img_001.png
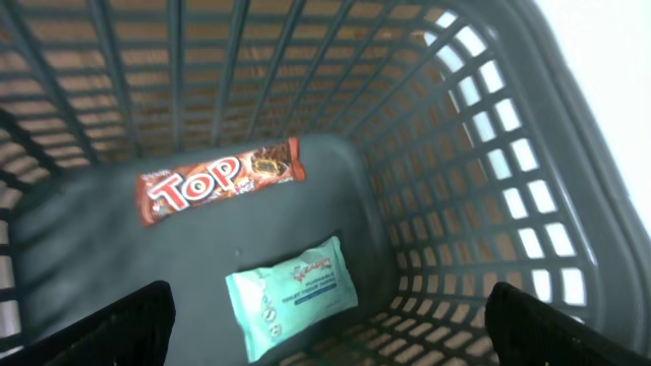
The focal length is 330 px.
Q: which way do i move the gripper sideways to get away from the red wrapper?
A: right
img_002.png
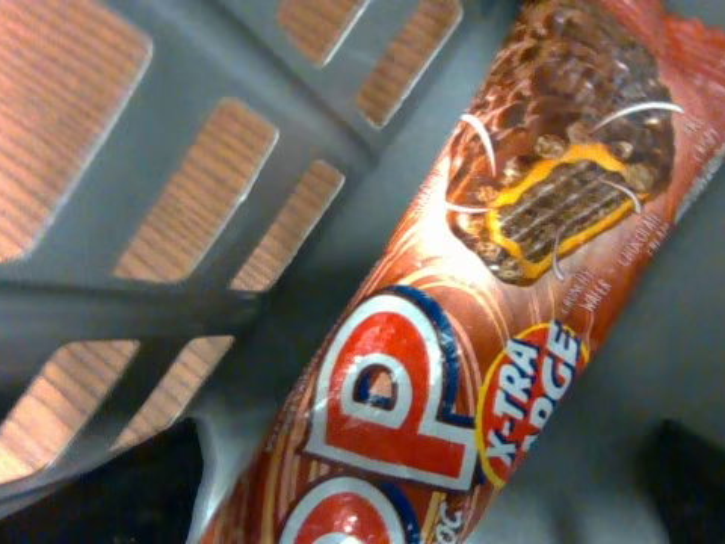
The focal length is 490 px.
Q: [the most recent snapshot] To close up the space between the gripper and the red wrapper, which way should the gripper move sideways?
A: right
